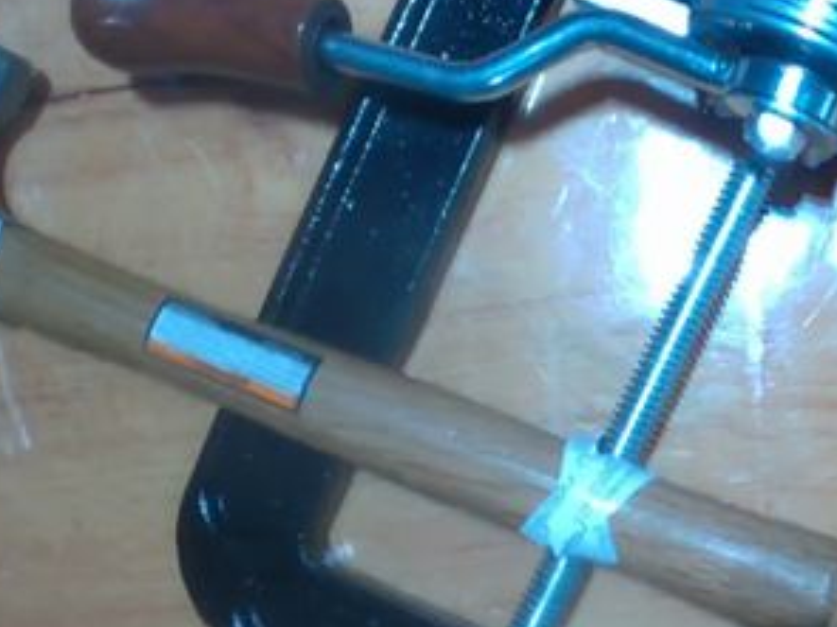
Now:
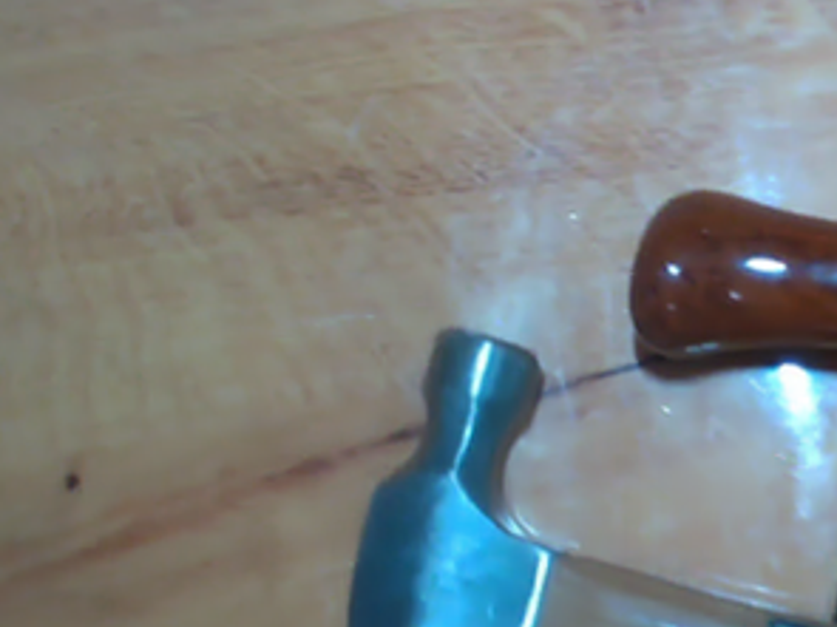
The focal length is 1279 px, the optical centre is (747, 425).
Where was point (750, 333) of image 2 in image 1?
[172, 55]
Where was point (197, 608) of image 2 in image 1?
out of view
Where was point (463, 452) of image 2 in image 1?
out of view
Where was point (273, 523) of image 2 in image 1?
out of view
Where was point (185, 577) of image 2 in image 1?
out of view
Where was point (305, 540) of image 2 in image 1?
out of view
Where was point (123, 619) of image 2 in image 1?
out of view
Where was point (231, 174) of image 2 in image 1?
out of view
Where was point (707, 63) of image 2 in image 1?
out of view
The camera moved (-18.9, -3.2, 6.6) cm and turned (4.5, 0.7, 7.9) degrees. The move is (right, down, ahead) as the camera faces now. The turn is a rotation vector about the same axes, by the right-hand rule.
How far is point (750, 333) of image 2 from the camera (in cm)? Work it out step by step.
Match in image 1: (172, 55)
Lens distortion: small
Without the rotation = (172, 55) rotated by (-4.5, -0.7, -7.9) degrees = (125, 242)
Disparity in x = 125 − 750 = -625 px
Pixels from centre = 125 − 747 = -622 px
Depth = (focal length × move right − pixels from centre × move ahead) / disparity = (1279 × (-18.9) − (-622) × 6.6) / (-625) = (-24173.1 − (-4105.2)) / (-625) = -20067.9 / (-625) = 32.1 cm
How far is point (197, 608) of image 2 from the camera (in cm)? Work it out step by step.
Match in image 1: out of view, so can't triangulate
Estimated depth ≈ 35.7 cm
